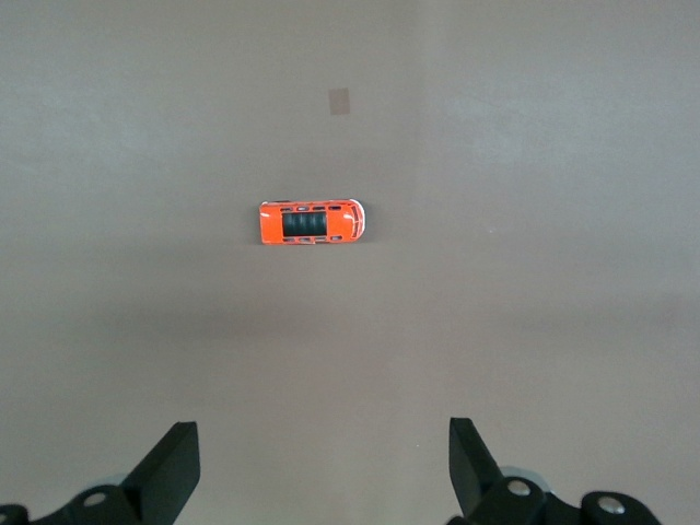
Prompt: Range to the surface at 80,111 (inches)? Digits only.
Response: 19.9

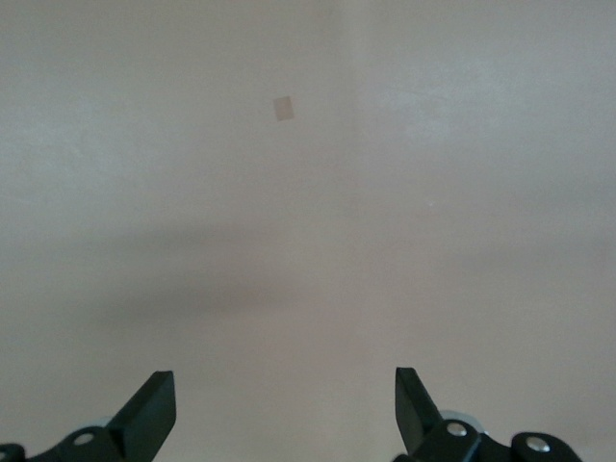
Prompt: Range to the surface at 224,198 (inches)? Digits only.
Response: 20.8

